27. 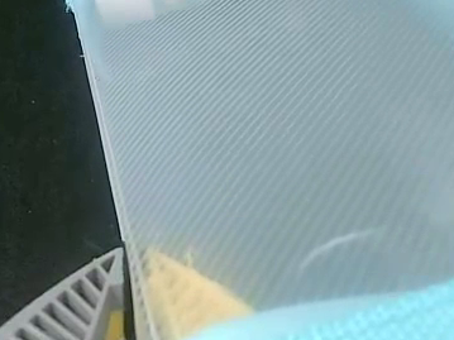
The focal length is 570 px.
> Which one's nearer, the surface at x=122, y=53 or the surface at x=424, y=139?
the surface at x=424, y=139
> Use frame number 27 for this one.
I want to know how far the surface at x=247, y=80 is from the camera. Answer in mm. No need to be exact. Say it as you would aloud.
two hundred thirty-seven millimetres
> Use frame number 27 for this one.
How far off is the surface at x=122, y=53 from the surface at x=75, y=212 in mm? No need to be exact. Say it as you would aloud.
seventy-three millimetres
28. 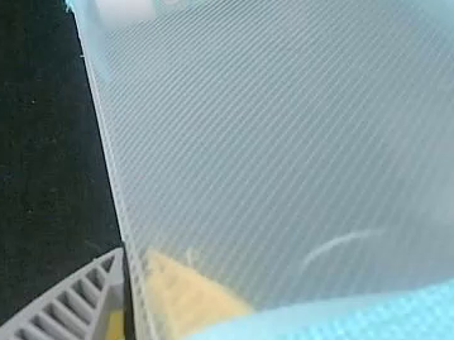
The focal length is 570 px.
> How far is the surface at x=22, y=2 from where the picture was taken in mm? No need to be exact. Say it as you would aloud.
two hundred fifty-seven millimetres
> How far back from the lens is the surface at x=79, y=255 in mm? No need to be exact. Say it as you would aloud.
two hundred fifty-one millimetres
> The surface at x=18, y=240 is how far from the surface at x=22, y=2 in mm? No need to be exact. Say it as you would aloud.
one hundred seven millimetres
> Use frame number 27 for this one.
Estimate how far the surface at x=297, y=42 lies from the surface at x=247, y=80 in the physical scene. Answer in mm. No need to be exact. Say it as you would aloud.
thirty millimetres
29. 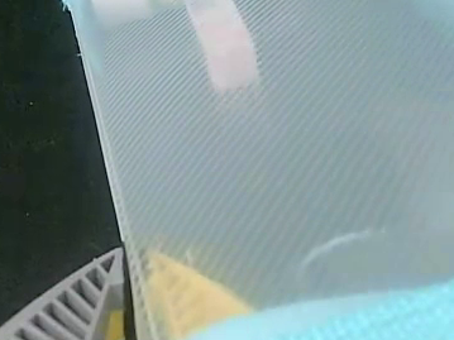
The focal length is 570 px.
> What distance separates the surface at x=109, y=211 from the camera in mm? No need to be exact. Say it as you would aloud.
two hundred thirty-six millimetres
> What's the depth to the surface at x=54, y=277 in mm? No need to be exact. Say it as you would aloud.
two hundred thirty-four millimetres
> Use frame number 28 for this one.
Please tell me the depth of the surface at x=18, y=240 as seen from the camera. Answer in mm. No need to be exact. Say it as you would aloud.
two hundred forty-six millimetres
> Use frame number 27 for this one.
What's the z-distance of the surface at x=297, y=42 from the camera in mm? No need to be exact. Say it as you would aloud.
two hundred forty-eight millimetres
